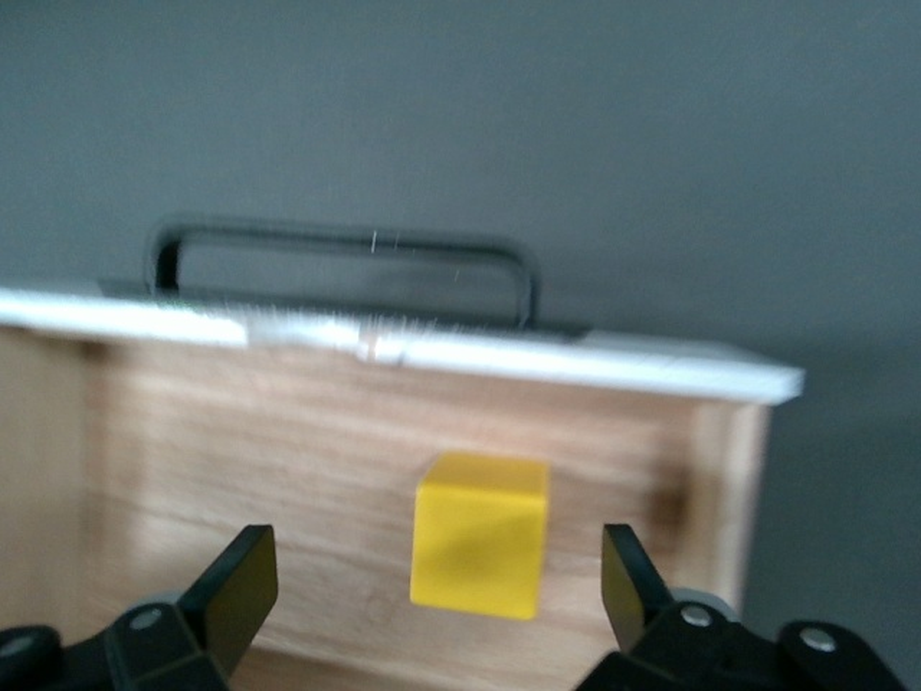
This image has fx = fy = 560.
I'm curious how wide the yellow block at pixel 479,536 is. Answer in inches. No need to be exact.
Around 2 inches, I'd say.
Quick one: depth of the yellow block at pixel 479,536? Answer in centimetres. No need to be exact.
Around 19 centimetres.
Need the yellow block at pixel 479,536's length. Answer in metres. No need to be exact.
I'd guess 0.06 metres.
